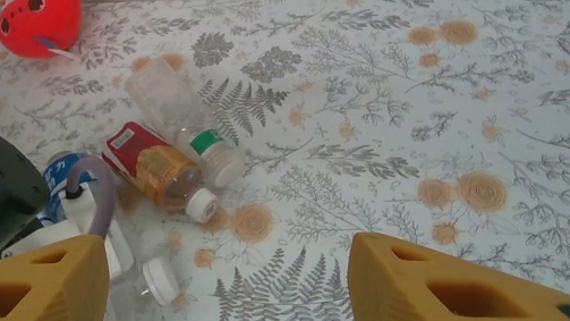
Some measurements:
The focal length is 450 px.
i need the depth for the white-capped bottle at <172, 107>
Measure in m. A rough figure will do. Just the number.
0.49
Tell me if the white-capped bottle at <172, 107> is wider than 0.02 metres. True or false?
true
